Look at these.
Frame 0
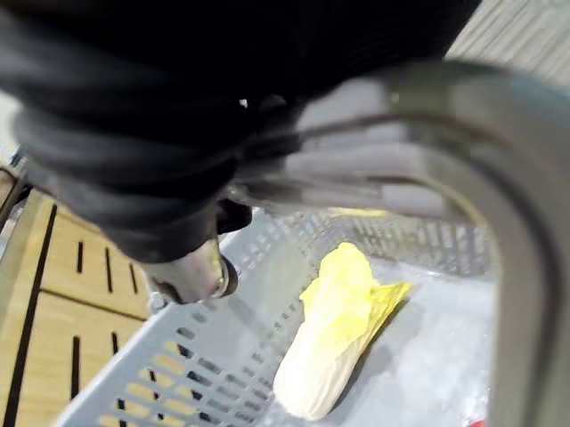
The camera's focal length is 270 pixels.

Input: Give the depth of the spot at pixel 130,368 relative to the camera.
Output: 21.3 centimetres.
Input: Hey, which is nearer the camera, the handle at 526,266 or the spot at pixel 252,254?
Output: The handle at 526,266.
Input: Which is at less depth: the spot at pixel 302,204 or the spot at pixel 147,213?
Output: The spot at pixel 147,213.
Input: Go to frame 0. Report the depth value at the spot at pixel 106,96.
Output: 4.4 centimetres.
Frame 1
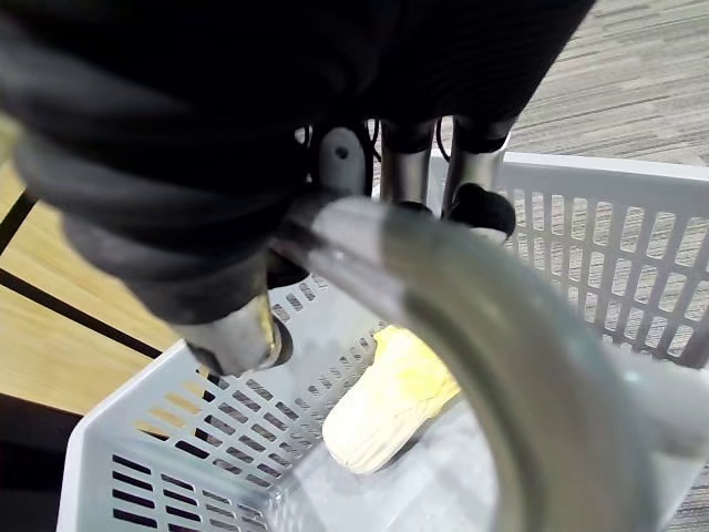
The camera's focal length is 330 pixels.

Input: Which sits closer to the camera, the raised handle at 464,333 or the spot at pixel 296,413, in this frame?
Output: The raised handle at 464,333.
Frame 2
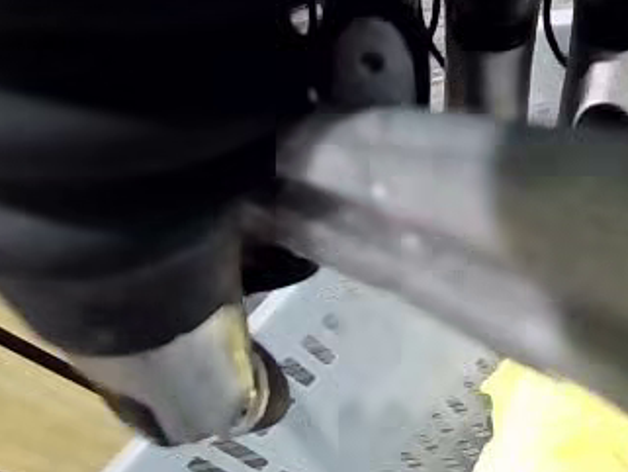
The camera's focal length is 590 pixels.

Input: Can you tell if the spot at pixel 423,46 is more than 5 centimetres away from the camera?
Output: Yep.
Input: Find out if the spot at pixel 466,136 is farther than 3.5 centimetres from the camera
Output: Yep.
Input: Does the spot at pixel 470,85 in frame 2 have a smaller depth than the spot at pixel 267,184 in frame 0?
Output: Nope.
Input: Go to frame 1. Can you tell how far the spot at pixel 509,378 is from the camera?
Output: 6.6 centimetres.
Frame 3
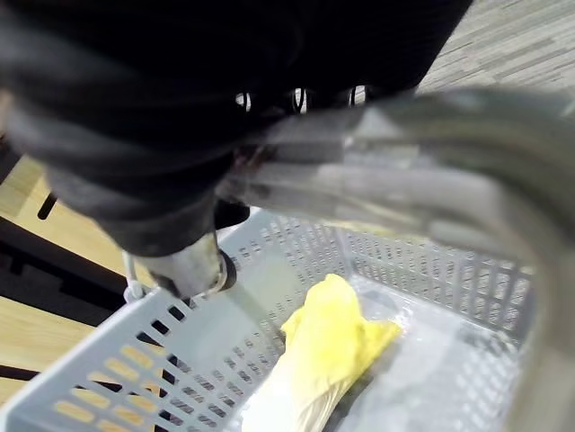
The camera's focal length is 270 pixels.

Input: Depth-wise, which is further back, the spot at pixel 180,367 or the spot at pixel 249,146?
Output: The spot at pixel 180,367.
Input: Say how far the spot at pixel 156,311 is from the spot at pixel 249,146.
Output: 20.4 centimetres.
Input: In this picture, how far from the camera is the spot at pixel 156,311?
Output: 22.7 centimetres.
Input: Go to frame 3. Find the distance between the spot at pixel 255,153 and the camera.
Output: 7.1 centimetres.
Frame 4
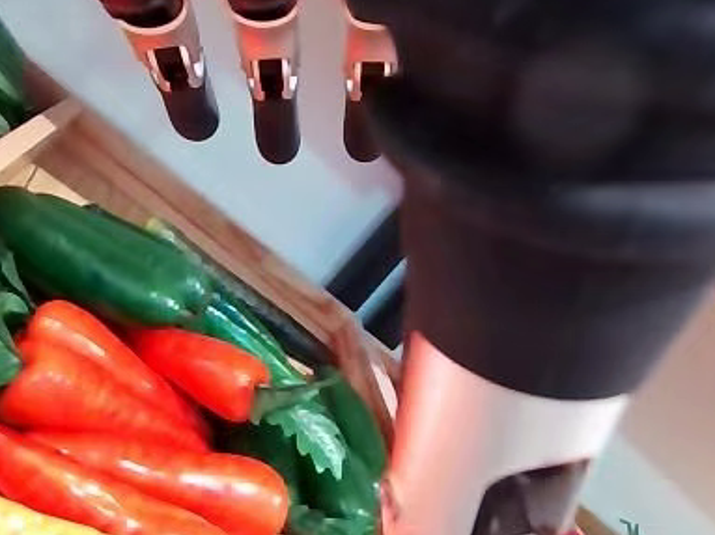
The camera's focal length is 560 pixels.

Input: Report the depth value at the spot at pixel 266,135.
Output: 22.0 centimetres.
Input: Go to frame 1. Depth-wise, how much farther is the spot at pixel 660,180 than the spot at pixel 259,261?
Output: 8.9 centimetres.
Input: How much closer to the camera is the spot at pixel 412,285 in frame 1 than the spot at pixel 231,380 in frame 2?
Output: 2.1 centimetres.
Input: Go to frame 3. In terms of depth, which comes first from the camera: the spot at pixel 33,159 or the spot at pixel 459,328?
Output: The spot at pixel 33,159.
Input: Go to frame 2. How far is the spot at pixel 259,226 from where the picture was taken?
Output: 7.4 centimetres.
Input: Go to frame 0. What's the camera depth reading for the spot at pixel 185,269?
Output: 8.0 centimetres.
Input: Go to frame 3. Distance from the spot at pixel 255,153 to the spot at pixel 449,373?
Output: 29.8 centimetres.
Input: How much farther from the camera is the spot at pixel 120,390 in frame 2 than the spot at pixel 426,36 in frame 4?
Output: 3.5 centimetres.
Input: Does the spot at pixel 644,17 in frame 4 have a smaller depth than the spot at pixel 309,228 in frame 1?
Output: Yep.
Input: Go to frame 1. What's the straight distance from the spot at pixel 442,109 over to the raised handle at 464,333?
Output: 5.1 centimetres.
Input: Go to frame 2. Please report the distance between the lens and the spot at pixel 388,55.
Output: 8.2 centimetres.
